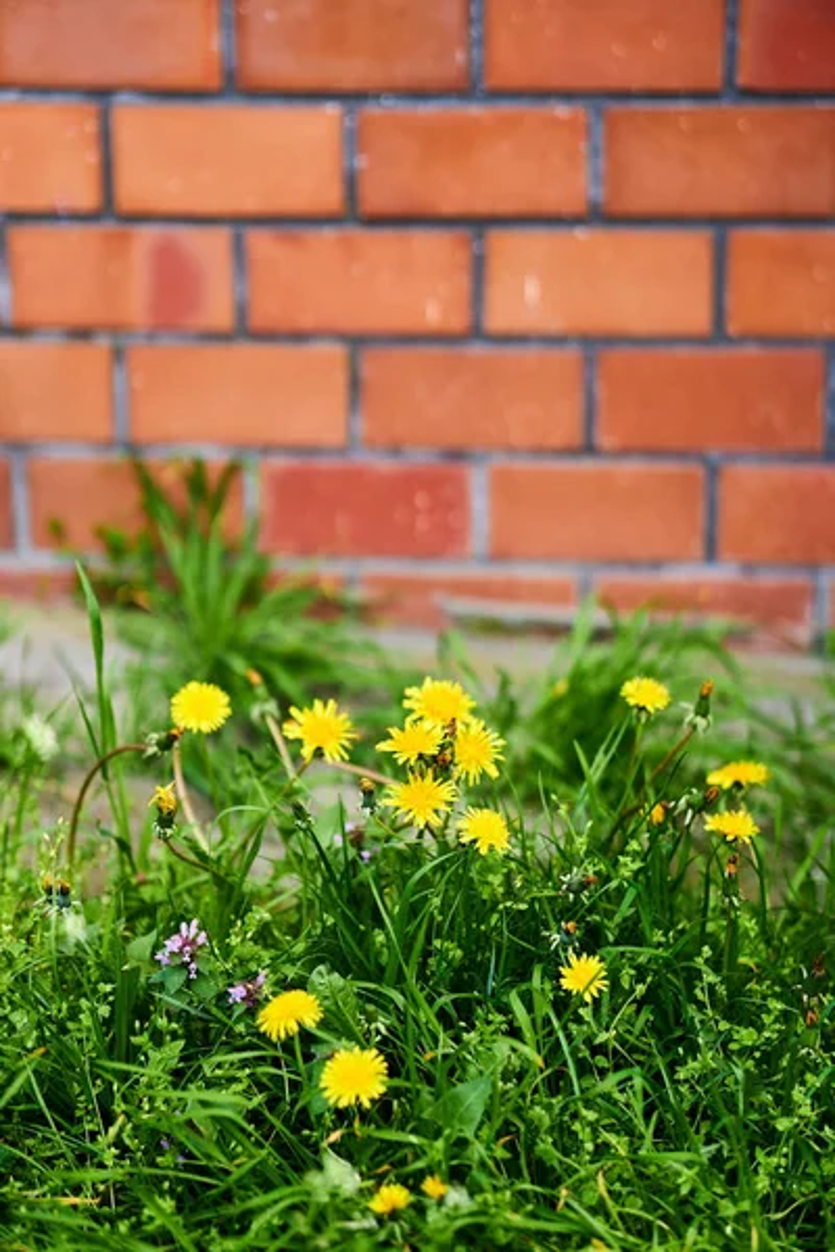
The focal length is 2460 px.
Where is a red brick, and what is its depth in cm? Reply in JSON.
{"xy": [228, 161], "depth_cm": 248.1}
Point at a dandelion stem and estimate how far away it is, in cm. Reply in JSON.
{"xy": [86, 789], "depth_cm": 193.7}
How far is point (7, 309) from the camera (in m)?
2.547
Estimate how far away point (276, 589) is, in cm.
255.9
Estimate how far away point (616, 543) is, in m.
2.566
